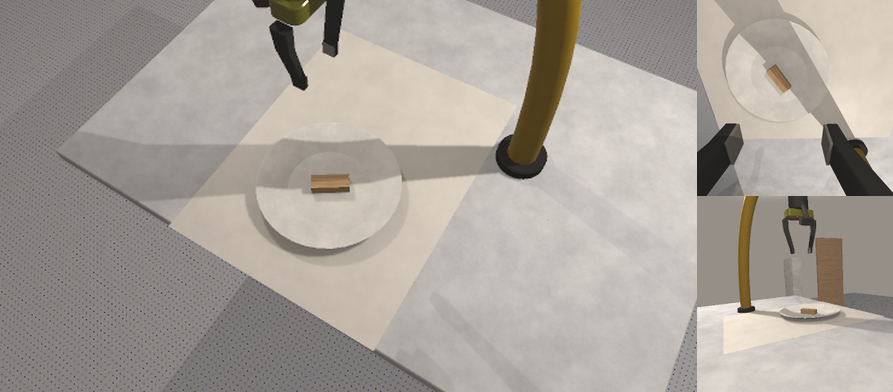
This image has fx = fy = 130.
Question: Distance, the surface at (812, 92) to the block @ (779, 78), in metres? Digits only.
Answer: 0.098

Question: Check whether the distance from the camera to the block @ (779, 78) is below 0.8m.
Answer: Yes.

Question: How far would I have to move to get from the surface at (811, 149) to the plate @ (790, 59) in a straight line, in metres? Digits only.
Answer: 0.320

Question: What's the camera depth reading for the plate @ (790, 59), in metres? Digits only.
Answer: 0.328

Question: Depth comparison between the surface at (750, 149) and the surface at (812, 92): which is farther?
Answer: surface at (750, 149)

